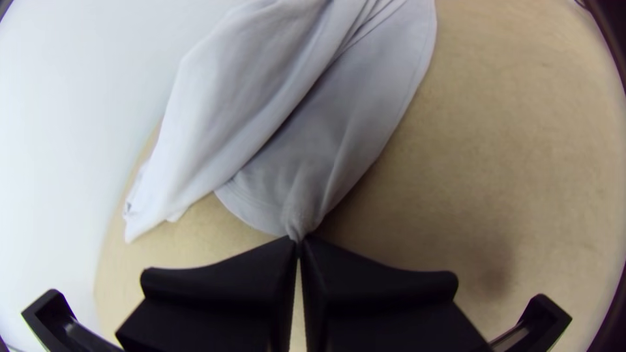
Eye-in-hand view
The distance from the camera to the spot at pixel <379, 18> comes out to fourteen centimetres.
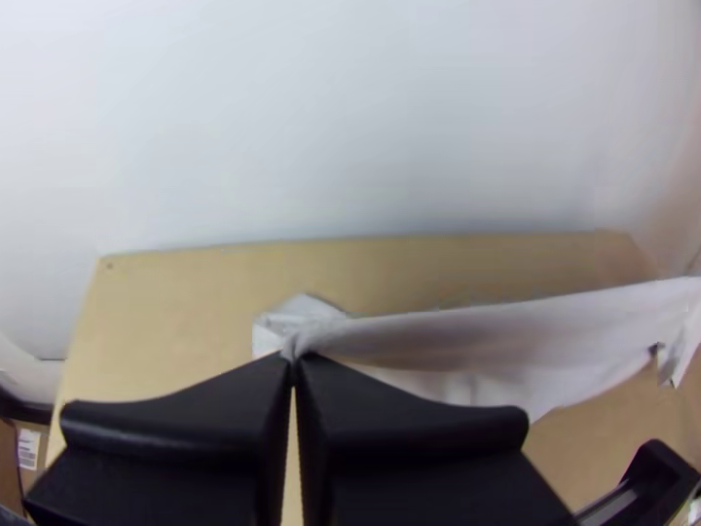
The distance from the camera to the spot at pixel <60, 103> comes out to twenty-five centimetres.
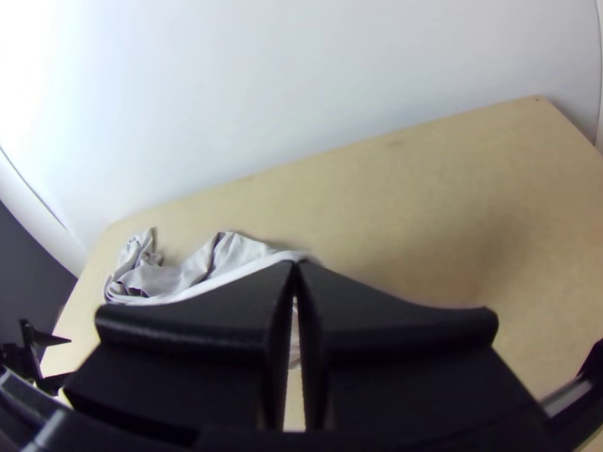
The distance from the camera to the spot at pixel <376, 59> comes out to forty-one centimetres.
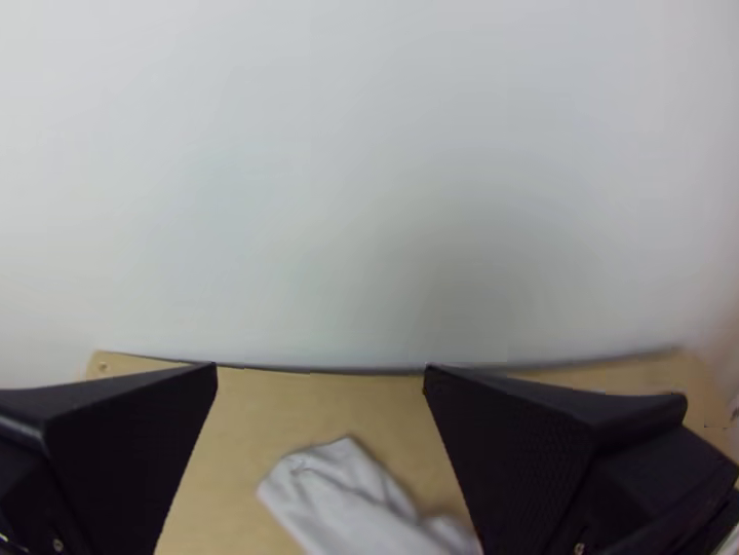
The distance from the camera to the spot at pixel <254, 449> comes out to thirty-two centimetres.
